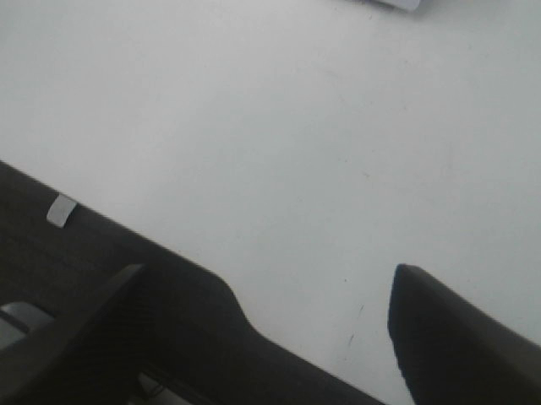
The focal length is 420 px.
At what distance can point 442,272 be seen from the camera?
0.349m

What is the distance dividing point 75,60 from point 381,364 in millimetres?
420

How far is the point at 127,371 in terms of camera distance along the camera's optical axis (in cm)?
10.2

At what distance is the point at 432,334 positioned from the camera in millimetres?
95

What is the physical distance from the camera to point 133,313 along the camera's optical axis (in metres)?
0.104

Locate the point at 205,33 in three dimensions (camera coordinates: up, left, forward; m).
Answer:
(0.166, 0.070, 0.459)

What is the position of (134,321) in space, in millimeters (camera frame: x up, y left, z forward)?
(-34, 34, 105)

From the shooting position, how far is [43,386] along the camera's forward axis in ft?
0.213

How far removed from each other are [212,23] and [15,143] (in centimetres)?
23.6

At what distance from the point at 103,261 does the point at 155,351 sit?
0.092 metres

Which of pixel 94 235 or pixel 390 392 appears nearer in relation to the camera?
pixel 390 392

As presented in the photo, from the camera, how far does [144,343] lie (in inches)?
4.50

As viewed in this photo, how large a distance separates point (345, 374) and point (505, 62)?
335 millimetres

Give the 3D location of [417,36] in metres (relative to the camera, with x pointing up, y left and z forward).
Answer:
(0.155, -0.152, 0.440)

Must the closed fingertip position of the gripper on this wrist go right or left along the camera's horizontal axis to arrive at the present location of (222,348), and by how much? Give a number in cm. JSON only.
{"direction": "left", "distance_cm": 3.8}

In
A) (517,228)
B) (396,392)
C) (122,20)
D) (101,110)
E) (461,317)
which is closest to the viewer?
(461,317)

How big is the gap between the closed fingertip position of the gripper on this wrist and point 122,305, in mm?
41

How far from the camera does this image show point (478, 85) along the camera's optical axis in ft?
1.360

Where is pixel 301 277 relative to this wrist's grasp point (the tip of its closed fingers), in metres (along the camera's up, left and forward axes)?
(-0.045, -0.026, 0.233)

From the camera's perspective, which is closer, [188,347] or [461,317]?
[461,317]

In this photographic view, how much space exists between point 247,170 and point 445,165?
0.594ft

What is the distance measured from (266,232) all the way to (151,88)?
0.643 ft

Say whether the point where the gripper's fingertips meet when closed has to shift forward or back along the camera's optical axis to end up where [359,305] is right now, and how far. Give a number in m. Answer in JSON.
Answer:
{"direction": "forward", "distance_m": 0.222}

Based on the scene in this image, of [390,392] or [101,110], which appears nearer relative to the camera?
[390,392]

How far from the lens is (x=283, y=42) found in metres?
0.448

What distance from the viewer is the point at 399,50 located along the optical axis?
43.5 cm

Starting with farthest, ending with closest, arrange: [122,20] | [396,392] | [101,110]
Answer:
[122,20] → [101,110] → [396,392]
